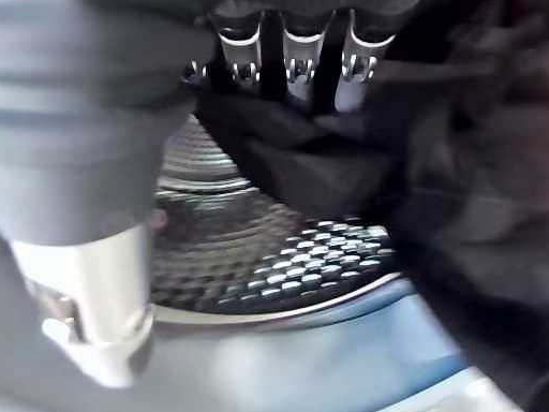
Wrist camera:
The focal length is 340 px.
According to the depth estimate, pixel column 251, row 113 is 14.0cm from the camera.
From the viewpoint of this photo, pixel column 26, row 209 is 4.7cm away.
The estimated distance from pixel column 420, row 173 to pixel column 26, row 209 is 15.1cm.
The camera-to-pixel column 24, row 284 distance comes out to 12.1cm.
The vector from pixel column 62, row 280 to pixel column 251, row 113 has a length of 10.1cm.
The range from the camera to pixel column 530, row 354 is 13.4cm.
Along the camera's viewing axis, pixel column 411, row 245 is 17.3cm out.
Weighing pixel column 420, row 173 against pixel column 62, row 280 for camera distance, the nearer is pixel column 62, row 280.
